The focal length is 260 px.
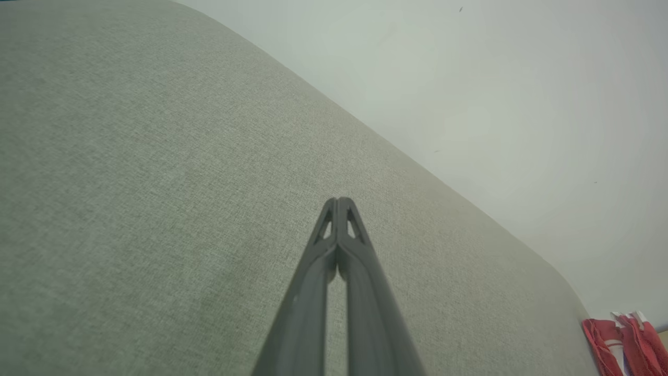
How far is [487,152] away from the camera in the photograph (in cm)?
62.7

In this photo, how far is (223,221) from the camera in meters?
0.171

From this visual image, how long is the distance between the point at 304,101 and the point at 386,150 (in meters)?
0.149

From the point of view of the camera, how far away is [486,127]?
59.2 centimetres

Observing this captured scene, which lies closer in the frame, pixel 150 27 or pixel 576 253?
pixel 150 27

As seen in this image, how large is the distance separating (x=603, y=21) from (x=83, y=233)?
79.9cm

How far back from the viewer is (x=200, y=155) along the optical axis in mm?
193

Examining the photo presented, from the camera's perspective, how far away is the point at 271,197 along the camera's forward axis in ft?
0.667

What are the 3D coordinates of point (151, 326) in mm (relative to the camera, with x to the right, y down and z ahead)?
(-91, 63, 121)

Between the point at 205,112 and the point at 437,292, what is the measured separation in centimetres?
27.6

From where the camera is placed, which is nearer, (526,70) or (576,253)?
(526,70)

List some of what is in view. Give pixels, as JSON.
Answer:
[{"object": "garment", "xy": [624, 342]}]

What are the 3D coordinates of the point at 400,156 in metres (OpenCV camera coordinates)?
(0.112, -0.072, 0.426)

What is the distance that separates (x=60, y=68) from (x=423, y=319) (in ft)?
1.147

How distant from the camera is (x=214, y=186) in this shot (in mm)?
183

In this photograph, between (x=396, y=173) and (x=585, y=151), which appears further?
(x=585, y=151)

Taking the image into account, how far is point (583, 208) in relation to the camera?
67.7 centimetres

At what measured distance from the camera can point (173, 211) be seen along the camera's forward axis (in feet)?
0.518
